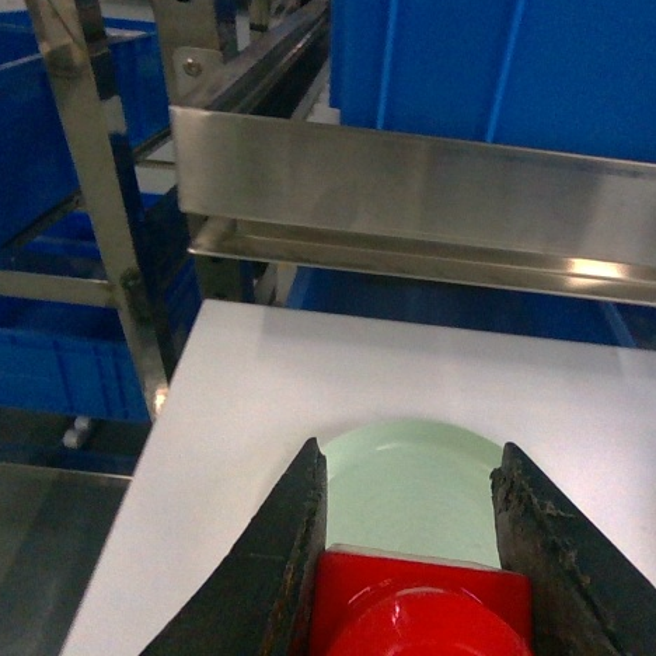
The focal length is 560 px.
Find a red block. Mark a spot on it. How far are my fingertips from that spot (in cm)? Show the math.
Where the fingertips would meet: pixel (408, 457), depth ≈ 10.1 cm
Red block: pixel (421, 607), depth ≈ 6.9 cm
Ahead = object depth - fingertip depth = 6.9 - 10.1 = -3.2 cm
Right of the fingertips ≈ -0.1 cm
Down from the fingertips ≈ 1.1 cm
Straight-line distance = √(ahead² + right² + down²) = √((-3.2)² + (-0.1)² + 1.1²) = 3.4 cm
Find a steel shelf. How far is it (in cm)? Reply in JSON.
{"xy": [488, 195], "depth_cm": 35.5}
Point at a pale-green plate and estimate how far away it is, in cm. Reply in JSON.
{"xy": [411, 502], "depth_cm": 37.4}
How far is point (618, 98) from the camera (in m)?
0.320
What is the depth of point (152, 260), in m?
0.606
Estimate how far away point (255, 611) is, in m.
0.062
